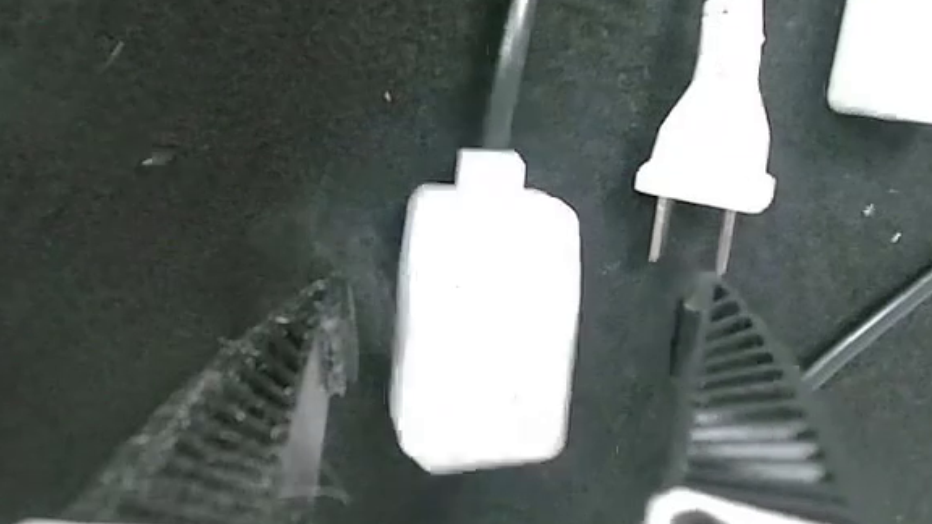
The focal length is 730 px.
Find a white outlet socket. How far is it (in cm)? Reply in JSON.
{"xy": [487, 325], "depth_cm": 12.2}
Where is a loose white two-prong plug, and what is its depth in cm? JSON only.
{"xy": [711, 138], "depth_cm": 13.6}
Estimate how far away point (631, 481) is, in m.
0.165
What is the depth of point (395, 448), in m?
0.151
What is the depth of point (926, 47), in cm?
13.9
